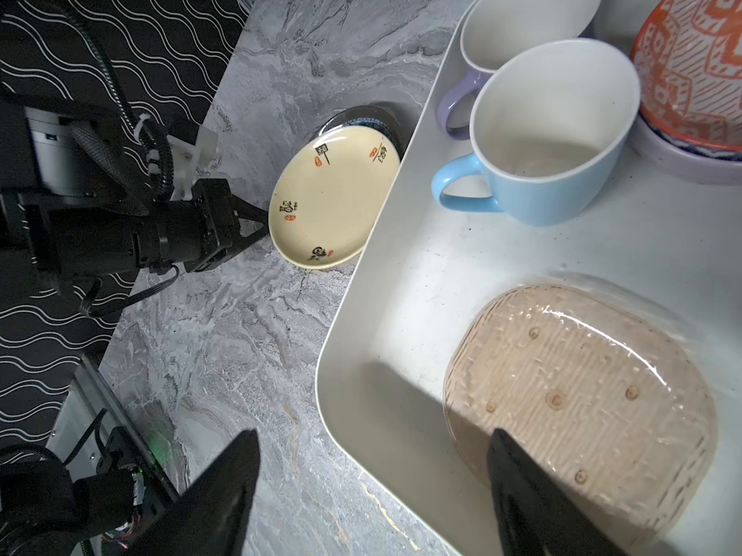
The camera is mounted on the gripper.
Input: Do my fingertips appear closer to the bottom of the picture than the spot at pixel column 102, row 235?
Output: yes
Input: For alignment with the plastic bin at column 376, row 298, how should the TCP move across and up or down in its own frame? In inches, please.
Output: right by 0.3 in / down by 2.3 in
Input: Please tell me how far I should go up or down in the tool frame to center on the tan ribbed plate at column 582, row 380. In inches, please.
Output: down by 3.1 in
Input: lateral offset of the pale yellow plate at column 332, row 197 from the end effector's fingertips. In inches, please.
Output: left by 1.6 in
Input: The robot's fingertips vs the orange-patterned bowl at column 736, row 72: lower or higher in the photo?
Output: lower
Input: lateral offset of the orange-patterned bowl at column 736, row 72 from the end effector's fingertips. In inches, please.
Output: right by 8.9 in
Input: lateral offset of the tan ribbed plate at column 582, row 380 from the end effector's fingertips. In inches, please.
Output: right by 6.0 in
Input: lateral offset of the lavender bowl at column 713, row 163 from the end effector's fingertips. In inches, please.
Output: right by 7.2 in
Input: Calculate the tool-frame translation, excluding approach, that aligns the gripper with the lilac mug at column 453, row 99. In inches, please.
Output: right by 2.6 in / up by 3.5 in
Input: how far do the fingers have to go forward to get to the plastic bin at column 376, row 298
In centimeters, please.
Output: 17.4 cm
